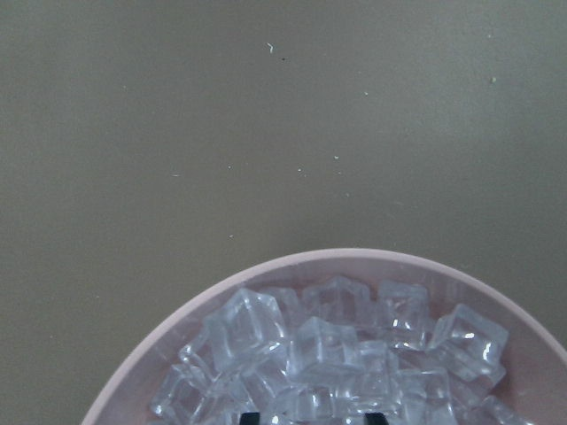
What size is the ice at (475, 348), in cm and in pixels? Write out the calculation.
Real span ≈ 3.0 cm
Endpoints: (436, 325), (500, 363)
Apparent span = √((500 - 436)² + (363 - 325)²) = 74 px
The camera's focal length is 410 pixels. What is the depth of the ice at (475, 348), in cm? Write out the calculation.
Distance = focal length · real span / apparent span = 410 · 3.0 / 74 = 16.6 cm
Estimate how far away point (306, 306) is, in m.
0.166
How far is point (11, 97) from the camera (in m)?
0.244
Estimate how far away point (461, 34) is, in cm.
28.9
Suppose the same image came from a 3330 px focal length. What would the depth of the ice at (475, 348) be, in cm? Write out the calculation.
Distance = focal length · real span / apparent span = 3330 · 3.0 / 74 = 135.0 cm
